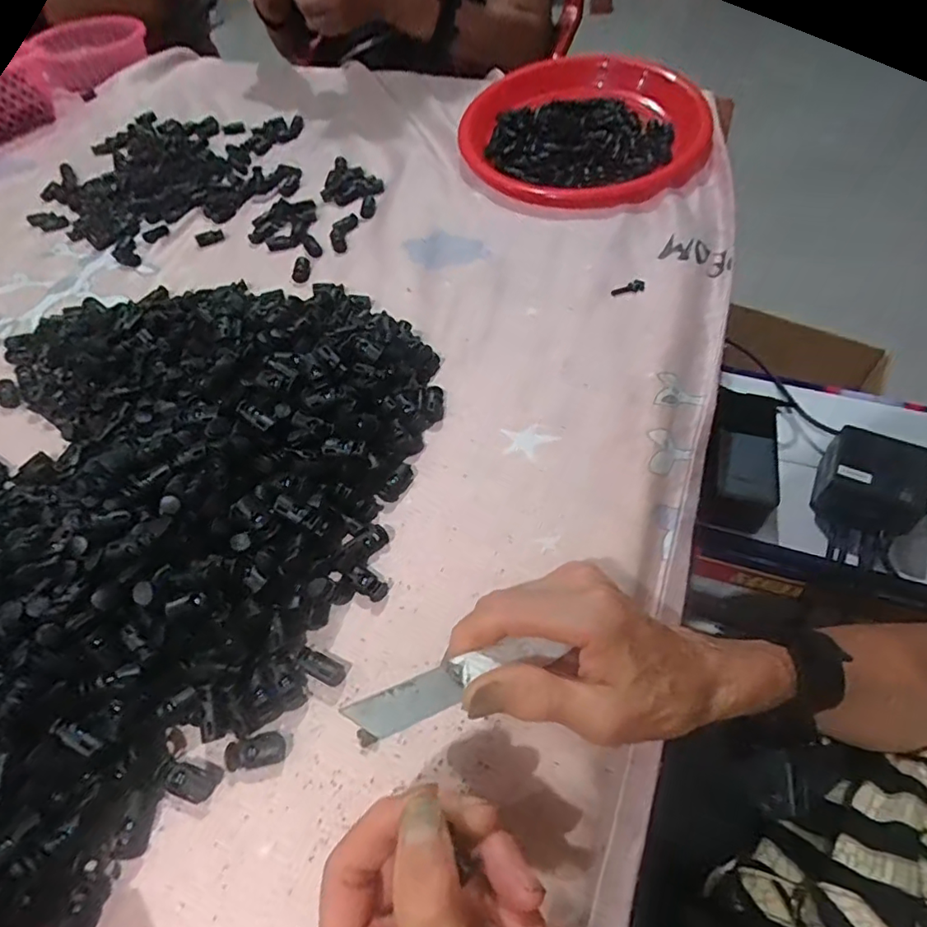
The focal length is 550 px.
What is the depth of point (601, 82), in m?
0.58
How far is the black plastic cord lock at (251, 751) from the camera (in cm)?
27.4
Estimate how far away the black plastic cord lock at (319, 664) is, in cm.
29.5
